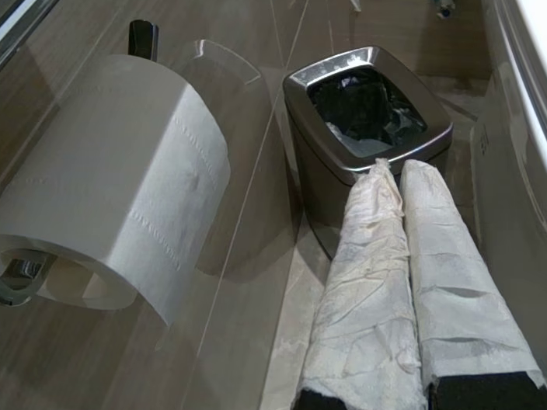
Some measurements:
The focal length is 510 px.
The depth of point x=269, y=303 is 28.5 inches.
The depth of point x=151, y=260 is 8.6 inches.
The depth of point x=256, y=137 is 24.8 inches.
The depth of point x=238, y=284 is 23.5 inches.
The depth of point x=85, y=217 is 7.9 inches.
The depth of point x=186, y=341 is 18.4 inches.
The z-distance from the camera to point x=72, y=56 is 11.9 inches.
